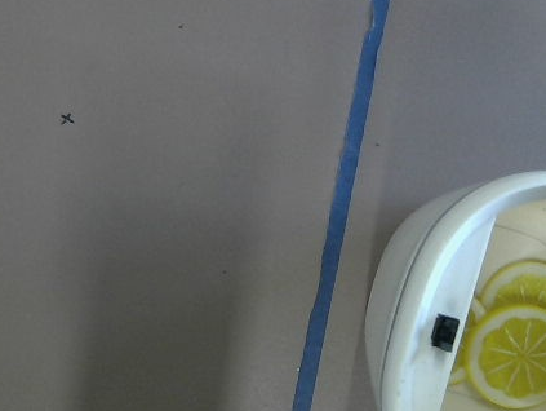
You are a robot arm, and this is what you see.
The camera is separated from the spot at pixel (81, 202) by 14.0 inches.
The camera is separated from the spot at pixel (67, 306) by 14.0 inches.
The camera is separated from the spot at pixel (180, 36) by 13.8 inches.
